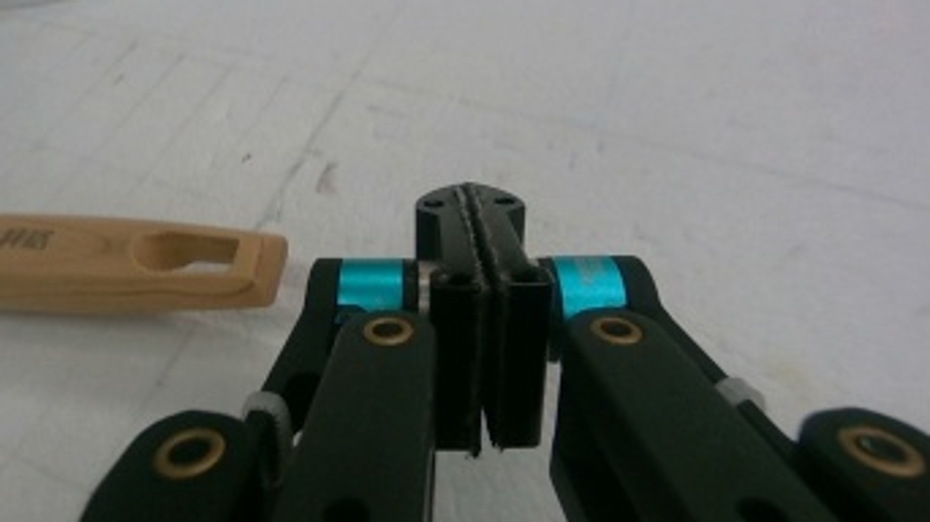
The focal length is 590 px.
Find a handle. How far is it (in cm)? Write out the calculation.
Location: (58, 259)
Edge pixels: (54, 313), (57, 218)
Span in the image = √((57 − 54)² + (313 − 218)²) = 95 px
Actual span ≈ 2.1 cm
Depth = focal length × actual span ÷ span in the image = 590 × 2.1 ÷ 95 = 13.0 cm
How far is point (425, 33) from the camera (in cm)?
19.2
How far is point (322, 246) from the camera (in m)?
0.15
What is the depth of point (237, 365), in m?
0.13
